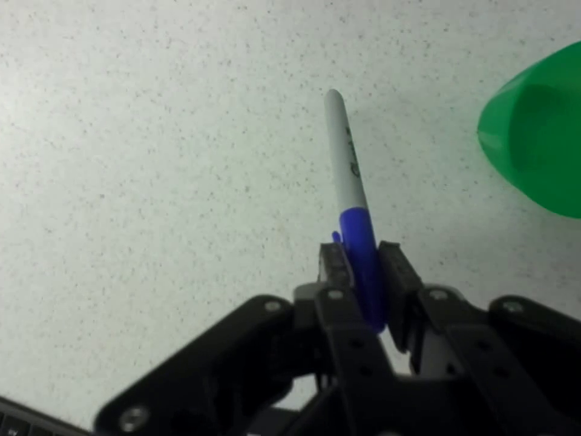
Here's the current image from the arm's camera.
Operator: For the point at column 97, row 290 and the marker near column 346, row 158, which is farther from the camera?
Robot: That would be the point at column 97, row 290.
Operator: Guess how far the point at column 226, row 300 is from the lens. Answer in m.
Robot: That's 0.318 m.
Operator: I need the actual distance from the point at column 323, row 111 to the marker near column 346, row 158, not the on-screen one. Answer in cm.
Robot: 9.8 cm
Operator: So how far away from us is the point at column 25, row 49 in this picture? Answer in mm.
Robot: It's 289 mm away.
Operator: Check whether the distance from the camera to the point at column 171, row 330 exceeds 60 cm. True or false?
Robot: false
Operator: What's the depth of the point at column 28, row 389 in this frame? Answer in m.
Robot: It's 0.346 m away.
